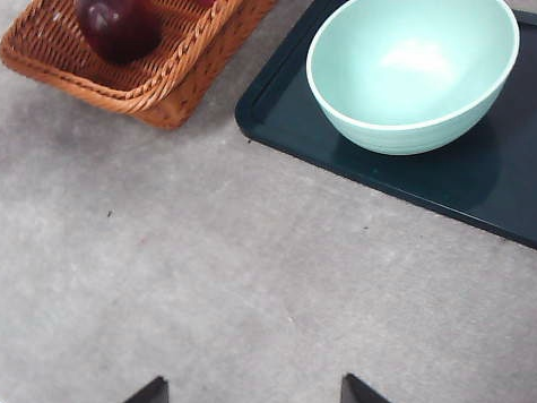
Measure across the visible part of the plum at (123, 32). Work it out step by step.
Real size ≈ 6.5 cm
Edge pixels: (81, 32), (161, 32)
Size in pixels = 161 − 81 = 80 px
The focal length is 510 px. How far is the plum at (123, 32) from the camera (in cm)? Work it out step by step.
Distance from the camera = focal length × real size ÷ size in pixels = 510 × 6.5 ÷ 80 = 41.4 cm
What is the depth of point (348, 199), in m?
0.341
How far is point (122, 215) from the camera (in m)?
0.392
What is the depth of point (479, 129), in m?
0.333
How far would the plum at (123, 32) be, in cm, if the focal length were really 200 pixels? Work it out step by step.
Distance from the camera = focal length × real size ÷ size in pixels = 200 × 6.5 ÷ 80 = 16.2 cm
